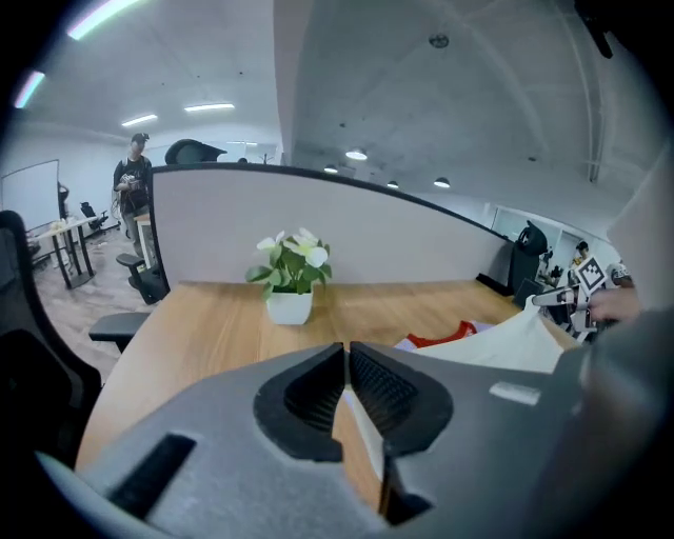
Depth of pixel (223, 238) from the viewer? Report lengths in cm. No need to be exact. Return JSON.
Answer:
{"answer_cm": 26}
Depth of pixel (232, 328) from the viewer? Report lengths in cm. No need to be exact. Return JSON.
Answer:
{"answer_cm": 20}
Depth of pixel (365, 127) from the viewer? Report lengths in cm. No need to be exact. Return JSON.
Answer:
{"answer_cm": 352}
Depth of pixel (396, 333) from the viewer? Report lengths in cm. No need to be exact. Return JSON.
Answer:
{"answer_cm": 26}
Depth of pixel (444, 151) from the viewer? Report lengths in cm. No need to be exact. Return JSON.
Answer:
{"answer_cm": 369}
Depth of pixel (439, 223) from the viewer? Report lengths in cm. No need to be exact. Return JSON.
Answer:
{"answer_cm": 42}
